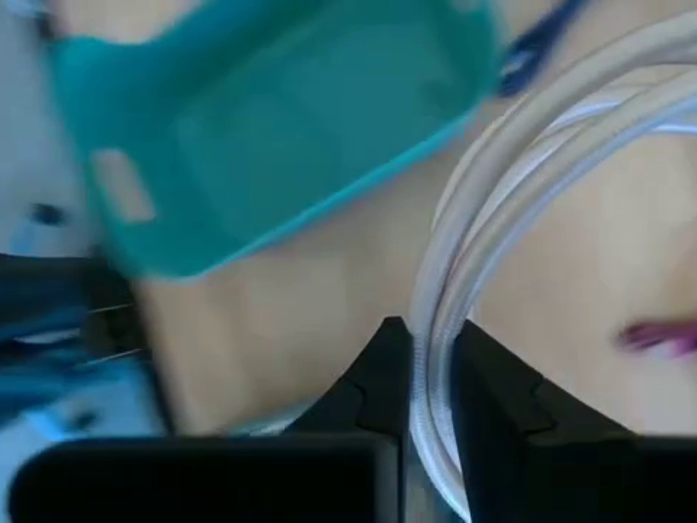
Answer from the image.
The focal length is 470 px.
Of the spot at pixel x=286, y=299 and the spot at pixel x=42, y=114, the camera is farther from the spot at pixel x=42, y=114.
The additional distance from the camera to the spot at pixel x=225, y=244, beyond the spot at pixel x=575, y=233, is 6.7cm.
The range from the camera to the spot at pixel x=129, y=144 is 38.3cm.
